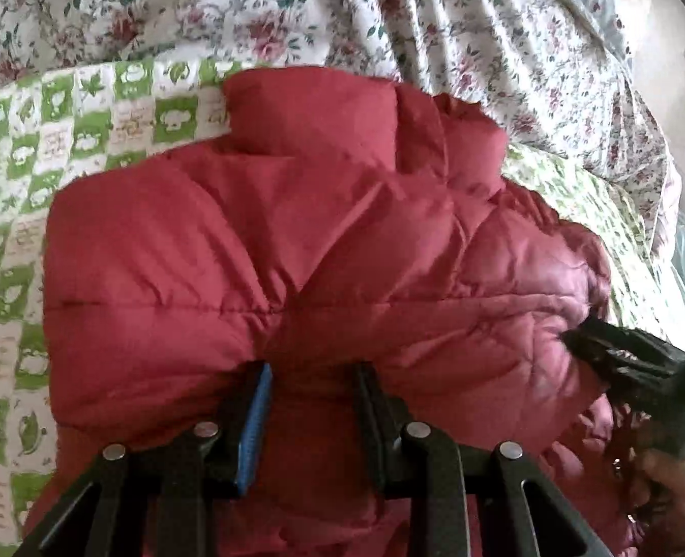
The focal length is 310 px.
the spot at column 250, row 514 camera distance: 8 cm
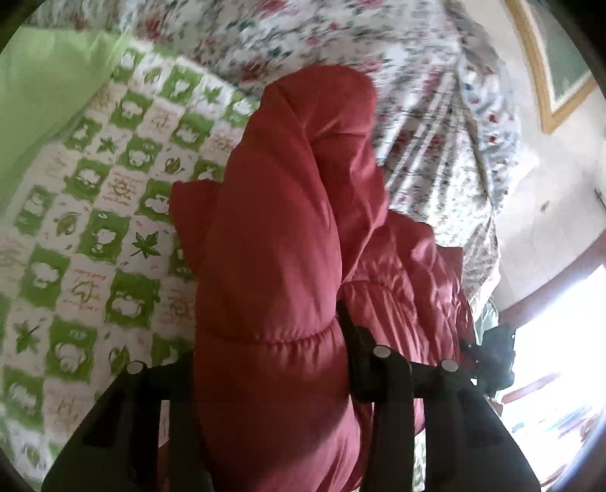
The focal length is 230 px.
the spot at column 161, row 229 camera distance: 19 cm
